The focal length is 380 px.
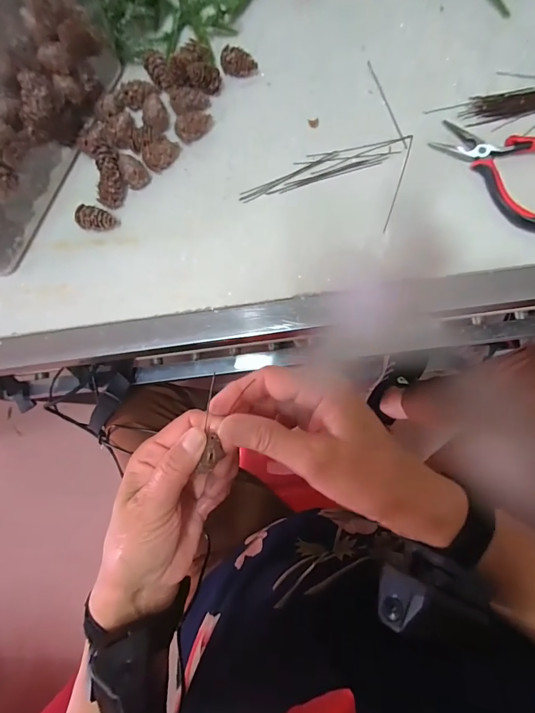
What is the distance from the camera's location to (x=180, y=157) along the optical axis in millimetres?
367

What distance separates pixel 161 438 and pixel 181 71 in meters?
0.333

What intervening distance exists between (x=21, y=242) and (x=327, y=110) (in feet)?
1.047

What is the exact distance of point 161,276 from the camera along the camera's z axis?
0.349m

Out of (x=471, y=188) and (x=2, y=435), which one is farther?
(x=2, y=435)

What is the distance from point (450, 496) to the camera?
0.208m

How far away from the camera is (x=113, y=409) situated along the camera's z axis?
1.825 feet

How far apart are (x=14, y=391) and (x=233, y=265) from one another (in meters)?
0.429

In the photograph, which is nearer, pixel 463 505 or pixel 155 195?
pixel 463 505

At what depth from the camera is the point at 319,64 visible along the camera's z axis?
37.3 cm

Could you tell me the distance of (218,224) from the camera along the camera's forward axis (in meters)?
0.350

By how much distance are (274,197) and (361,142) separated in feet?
0.322

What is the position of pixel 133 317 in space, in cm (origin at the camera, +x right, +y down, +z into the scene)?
(-12.3, -3.6, 34.6)

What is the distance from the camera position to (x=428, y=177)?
0.339 m

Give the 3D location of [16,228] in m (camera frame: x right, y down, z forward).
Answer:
(-0.229, -0.117, 0.343)

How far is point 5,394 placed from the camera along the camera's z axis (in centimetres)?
55.8

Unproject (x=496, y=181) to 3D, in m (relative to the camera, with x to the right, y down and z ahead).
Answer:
(0.203, -0.155, 0.332)

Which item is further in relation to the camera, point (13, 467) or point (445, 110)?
point (13, 467)

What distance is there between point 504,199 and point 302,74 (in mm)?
229

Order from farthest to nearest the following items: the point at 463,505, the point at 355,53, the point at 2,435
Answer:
the point at 2,435
the point at 355,53
the point at 463,505

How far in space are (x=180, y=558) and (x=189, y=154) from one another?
1.158 ft

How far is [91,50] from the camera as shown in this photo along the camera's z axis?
336 millimetres

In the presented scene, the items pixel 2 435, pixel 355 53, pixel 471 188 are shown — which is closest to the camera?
pixel 471 188
